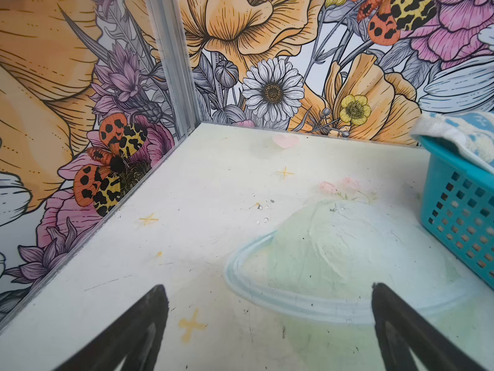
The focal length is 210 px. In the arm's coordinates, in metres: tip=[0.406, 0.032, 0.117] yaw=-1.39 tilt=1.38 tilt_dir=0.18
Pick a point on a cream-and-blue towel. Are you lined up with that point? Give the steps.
Cream-and-blue towel: at (485, 137)
Where the gripper would land, going straight down: (267, 367)
Gap right in the picture ≈ 0.198 m
Gap up in the picture ≈ 0.128 m
Picture right, in the arm's axes = (cos(yaw), sin(yaw)) = (cos(-1.39), sin(-1.39)) = (0.180, -0.984)
Picture up, in the arm's axes = (-sin(yaw), cos(yaw)) = (0.984, 0.180)
Move = gap right × picture right + gap up × picture up = 0.198 × (0.180, -0.984) + 0.128 × (0.984, 0.180) = (0.162, -0.172) m
Target = tip + move = (0.406, 0.032) + (0.162, -0.172) = (0.568, -0.140) m
Length of the move = √(0.162² + (-0.172)²) = 0.236 m
Lined up (within 0.02 m)? 0.236 ≥ 0.02, so no
